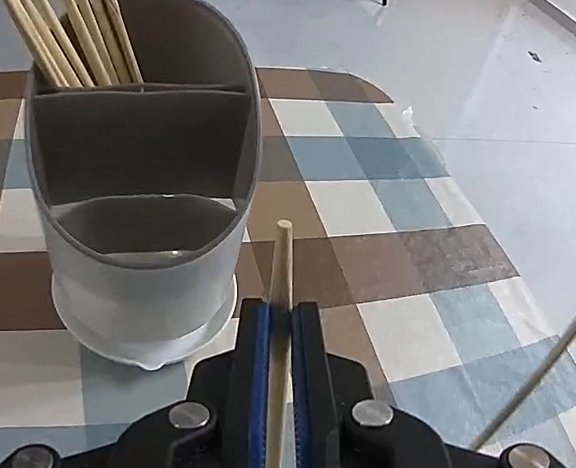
* **the point at column 465, row 46 camera distance:** 1729 mm.
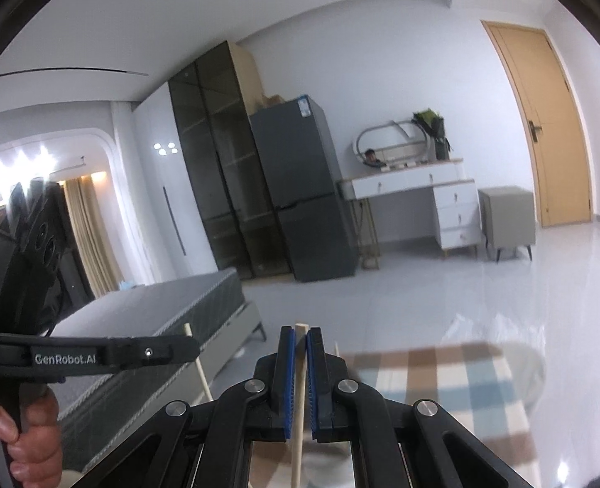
* **the point at column 446, row 276 camera distance:** 1484 mm.
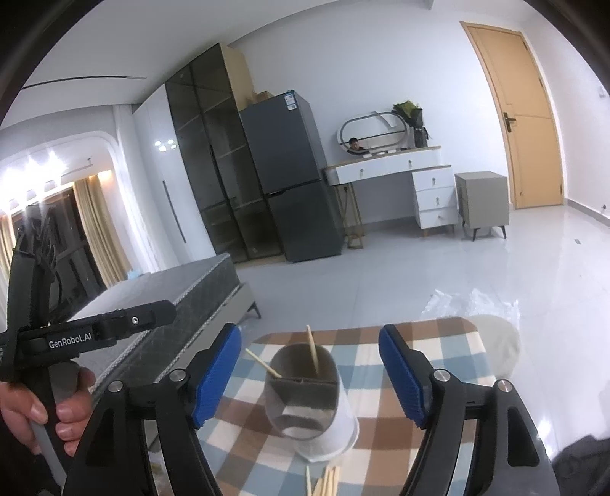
* **the point at column 467, row 248 camera distance:** 1410 mm.
